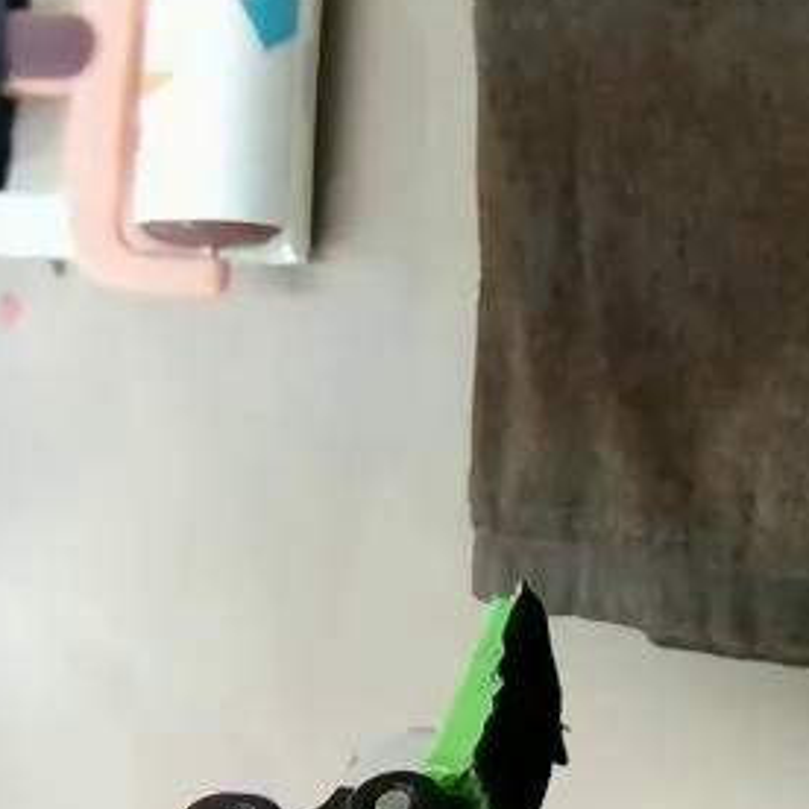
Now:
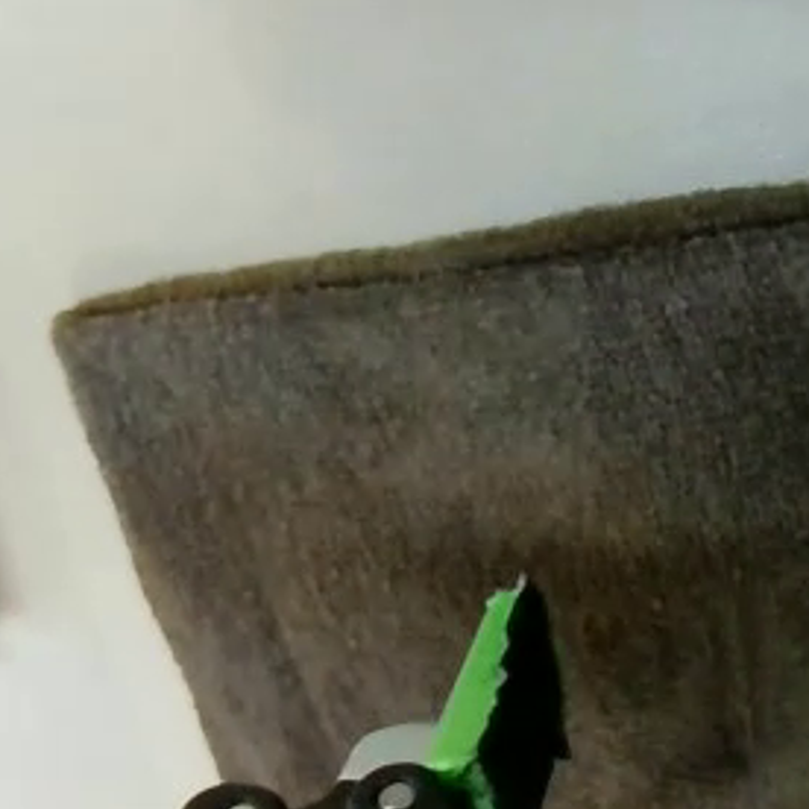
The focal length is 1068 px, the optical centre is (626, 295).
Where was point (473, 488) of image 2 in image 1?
[750, 49]
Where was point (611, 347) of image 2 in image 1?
out of view
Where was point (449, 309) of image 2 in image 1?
out of view
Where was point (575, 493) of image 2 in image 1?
out of view
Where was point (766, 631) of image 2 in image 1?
out of view
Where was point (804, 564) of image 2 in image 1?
out of view
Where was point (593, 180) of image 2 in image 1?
out of view
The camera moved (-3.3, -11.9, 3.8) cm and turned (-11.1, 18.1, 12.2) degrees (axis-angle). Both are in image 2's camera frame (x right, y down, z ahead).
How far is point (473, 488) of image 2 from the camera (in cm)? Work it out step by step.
In image 1: (750, 49)
Lens distortion: small
Corrected for the turn = (750, 49) rotated by (11.1, -18.1, -12.2) degrees = (323, -176)
Disparity in y = -176 - 488 = -664 px
Pixels from centre = -176 - 295 = -471 px
Depth = (focal length · move down - pixels from centre · move ahead) / disparity = (1068 · (-11.9) - (-471) · 3.8) / (-664) = (-12709.2 - (-1789.8)) / (-664) = -10919.4 / (-664) = 16.4 cm
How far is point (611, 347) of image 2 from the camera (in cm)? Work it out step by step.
In image 1: out of view, so can't triangulate
Depth by eye ≈ 14.9 cm
